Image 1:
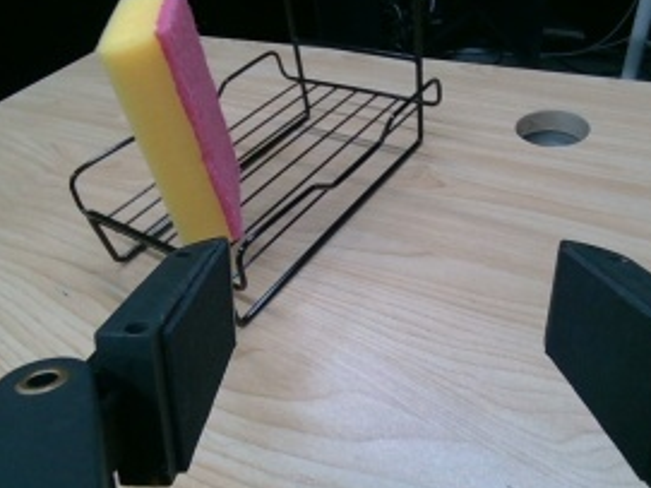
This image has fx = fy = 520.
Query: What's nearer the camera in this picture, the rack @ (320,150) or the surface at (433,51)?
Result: rack @ (320,150)
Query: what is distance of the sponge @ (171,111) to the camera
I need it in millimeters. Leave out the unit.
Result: 223
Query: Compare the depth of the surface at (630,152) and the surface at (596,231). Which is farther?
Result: surface at (630,152)
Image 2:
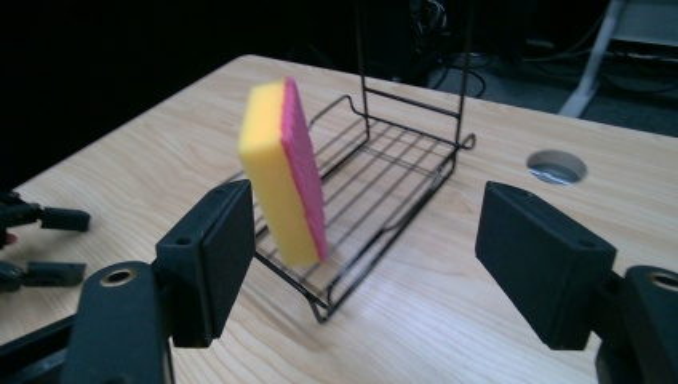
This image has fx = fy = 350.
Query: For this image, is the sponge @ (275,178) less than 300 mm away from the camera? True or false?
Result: True.
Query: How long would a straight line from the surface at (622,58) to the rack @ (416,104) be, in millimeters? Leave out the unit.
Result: 1812
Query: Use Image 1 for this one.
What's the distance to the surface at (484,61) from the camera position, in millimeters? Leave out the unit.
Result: 1844
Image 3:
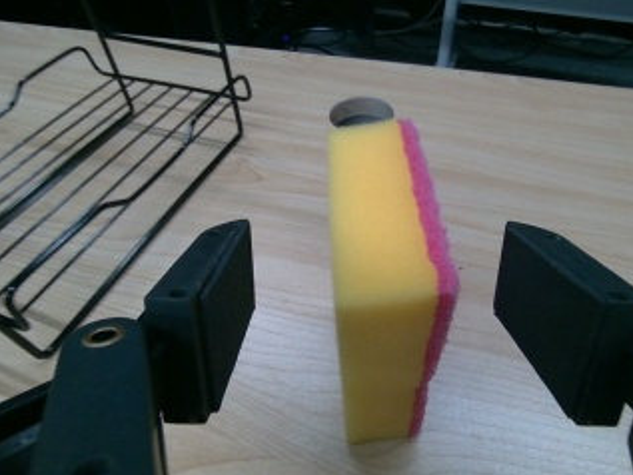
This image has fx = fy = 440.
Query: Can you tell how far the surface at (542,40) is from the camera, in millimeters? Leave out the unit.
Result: 1701
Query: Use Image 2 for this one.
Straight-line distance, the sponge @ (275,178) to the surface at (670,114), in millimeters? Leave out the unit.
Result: 1726
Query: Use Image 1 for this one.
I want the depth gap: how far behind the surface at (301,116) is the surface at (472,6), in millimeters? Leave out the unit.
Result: 1288
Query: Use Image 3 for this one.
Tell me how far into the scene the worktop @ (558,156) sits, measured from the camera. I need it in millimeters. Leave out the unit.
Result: 283
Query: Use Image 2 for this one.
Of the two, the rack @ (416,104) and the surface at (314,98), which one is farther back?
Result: surface at (314,98)
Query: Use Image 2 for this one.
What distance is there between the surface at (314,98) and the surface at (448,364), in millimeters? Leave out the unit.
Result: 375
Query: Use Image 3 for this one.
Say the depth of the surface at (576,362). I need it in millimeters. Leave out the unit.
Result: 73
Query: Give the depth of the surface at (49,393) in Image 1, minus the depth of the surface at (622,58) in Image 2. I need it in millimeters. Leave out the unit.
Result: -1498
